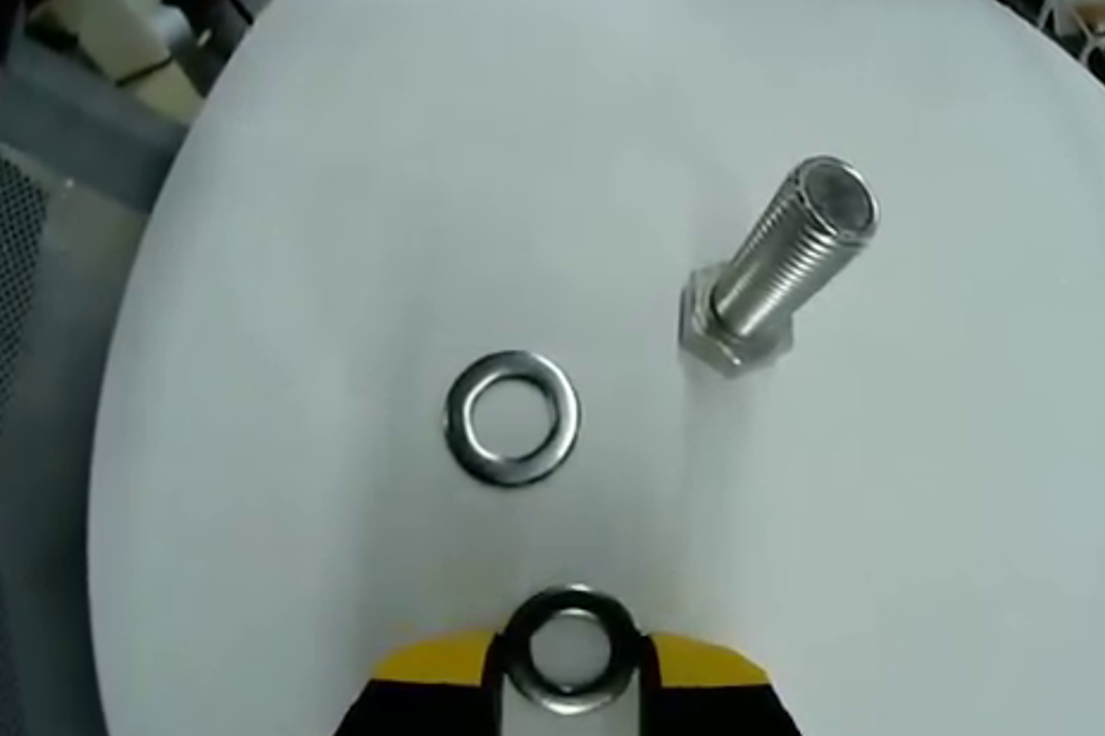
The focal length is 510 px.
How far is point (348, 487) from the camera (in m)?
0.13
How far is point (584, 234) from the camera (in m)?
0.14
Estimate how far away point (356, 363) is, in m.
0.14
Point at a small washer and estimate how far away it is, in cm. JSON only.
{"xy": [563, 699], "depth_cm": 11.9}
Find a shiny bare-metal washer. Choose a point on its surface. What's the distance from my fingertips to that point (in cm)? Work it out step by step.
Where the fingertips would meet: pixel (567, 650), depth: about 12.5 cm
Shiny bare-metal washer: pixel (494, 468), depth: about 13.0 cm
Forward = object depth - fingertip depth = 13.0 - 12.5 = 0.5 cm
Right of the fingertips: about -1.9 cm
Down from the fingertips: about -4.9 cm
Total distance = sqrt(forward^2 + right^2 + down^2) = sqrt(0.5^2 + (-1.9)^2 + (-4.9)^2) = 5.3 cm
